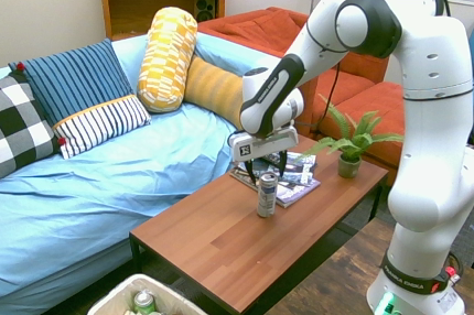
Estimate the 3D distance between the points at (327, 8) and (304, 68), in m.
0.130
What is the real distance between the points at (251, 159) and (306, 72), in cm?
39.8
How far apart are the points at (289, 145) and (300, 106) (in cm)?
19.0
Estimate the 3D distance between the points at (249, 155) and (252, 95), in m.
0.189
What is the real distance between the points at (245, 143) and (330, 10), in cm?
48.0
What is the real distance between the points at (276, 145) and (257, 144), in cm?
5.7
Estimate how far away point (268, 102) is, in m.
1.008
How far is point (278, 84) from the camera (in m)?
0.967
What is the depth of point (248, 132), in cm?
108.8
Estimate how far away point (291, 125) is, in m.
1.230
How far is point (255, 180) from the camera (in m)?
1.320
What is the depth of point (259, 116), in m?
1.042
